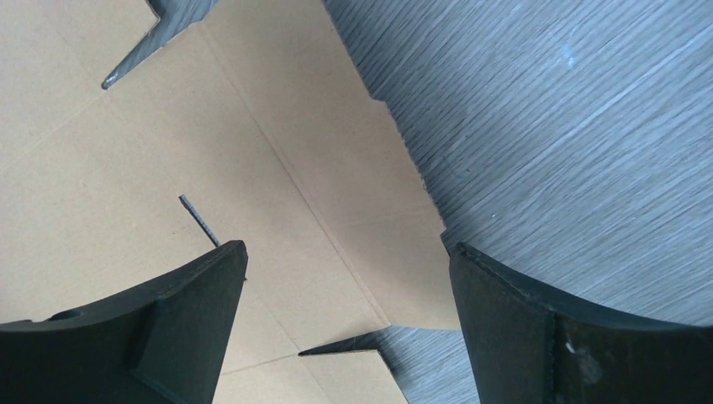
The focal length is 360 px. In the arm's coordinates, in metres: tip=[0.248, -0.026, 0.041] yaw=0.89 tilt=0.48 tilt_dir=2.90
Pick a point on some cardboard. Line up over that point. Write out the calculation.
Cardboard: at (241, 124)
Spot straight below the gripper: (360, 215)
Gap right in the image ≈ -0.057 m
Gap up in the image ≈ 0.043 m
Image right, in the arm's axes = (cos(yaw), sin(yaw)) = (cos(0.89), sin(0.89)) = (0.629, 0.777)
Image up, in the arm's axes = (-sin(yaw), cos(yaw)) = (-0.777, 0.629)
Move = gap right · image right + gap up · image up = -0.057 · (0.629, 0.777) + 0.043 · (-0.777, 0.629) = (-0.069, -0.017) m
Target = tip + move = (0.248, -0.026) + (-0.069, -0.017) = (0.179, -0.043) m
Length of the move = √((-0.069)² + (-0.017)²) = 0.071 m
Lined up before the move (within 0.02 m)? 0.071 ≥ 0.02, so no
